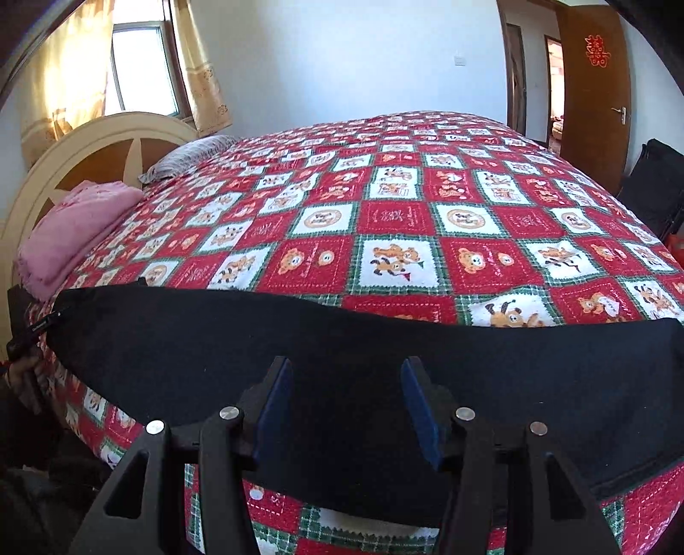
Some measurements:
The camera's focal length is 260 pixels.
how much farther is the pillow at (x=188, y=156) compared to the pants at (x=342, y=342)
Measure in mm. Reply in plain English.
The range offset of the pillow at (x=188, y=156) beyond the pants at (x=342, y=342) is 888 mm.
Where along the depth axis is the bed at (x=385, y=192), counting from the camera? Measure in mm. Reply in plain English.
The bed at (x=385, y=192) has a depth from the camera of 394 mm.
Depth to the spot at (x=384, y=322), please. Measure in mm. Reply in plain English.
The distance from the camera to the spot at (x=384, y=322) comes out to 195 mm.
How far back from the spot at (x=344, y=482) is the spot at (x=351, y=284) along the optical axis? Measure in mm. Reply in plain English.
The distance from the camera to the spot at (x=351, y=284) exceeds that to the spot at (x=344, y=482) by 131 mm.
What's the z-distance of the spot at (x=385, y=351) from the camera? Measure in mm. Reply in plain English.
Looking through the camera, the spot at (x=385, y=351) is about 173 mm away.
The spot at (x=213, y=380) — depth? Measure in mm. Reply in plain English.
From the viewpoint of this photo, the spot at (x=213, y=380) is 175 mm away.
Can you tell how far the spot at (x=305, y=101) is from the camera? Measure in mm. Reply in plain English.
Along the camera's viewing axis, the spot at (x=305, y=101) is 1854 mm out.
